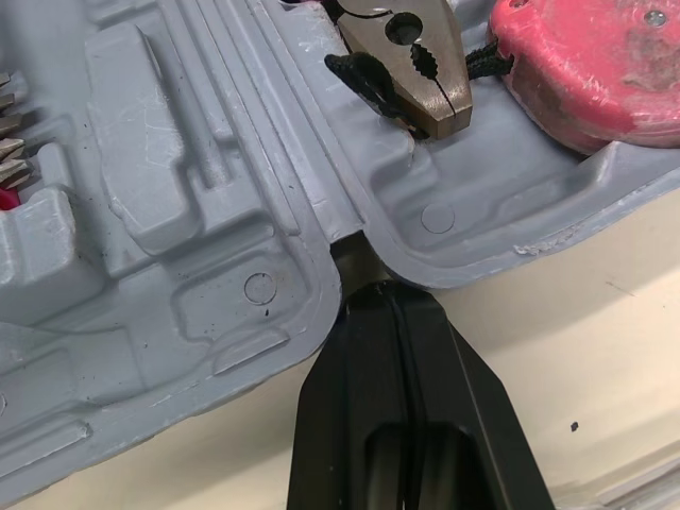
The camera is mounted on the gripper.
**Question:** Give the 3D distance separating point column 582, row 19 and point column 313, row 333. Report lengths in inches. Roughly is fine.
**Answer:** approx. 4 inches

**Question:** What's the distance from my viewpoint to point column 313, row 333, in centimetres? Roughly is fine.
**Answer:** approx. 8 centimetres

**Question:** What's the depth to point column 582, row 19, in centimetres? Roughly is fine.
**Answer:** approx. 10 centimetres

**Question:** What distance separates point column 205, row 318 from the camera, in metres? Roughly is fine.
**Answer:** approx. 0.10 metres

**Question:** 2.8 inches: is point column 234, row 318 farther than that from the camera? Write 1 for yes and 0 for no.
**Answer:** 1

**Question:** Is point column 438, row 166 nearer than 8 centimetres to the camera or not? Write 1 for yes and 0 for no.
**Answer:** 0

